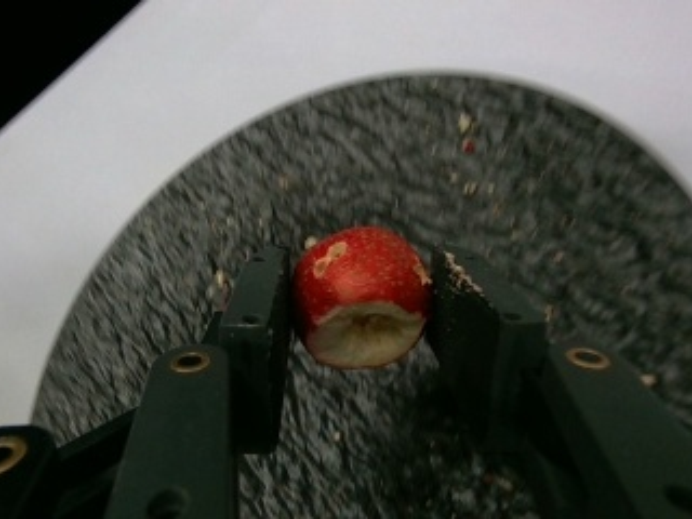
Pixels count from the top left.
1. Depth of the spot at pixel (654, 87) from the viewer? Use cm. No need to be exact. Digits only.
17
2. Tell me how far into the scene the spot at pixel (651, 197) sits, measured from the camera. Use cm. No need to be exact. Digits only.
12
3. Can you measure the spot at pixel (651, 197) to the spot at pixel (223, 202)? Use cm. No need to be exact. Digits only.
15
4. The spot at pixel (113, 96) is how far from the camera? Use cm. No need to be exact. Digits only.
36
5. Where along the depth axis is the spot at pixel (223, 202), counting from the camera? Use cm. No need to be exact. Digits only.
20
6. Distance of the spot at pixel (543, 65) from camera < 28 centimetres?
yes
